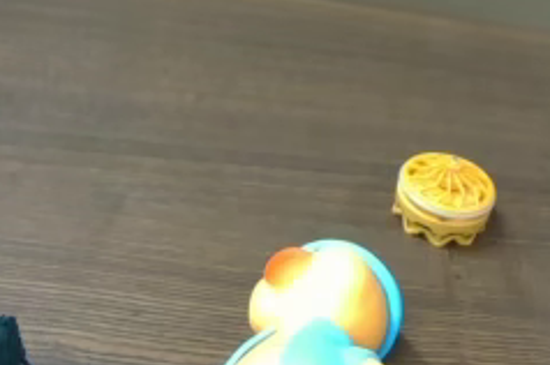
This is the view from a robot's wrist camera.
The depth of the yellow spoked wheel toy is thirty-eight centimetres.
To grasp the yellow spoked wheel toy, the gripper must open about five centimetres.
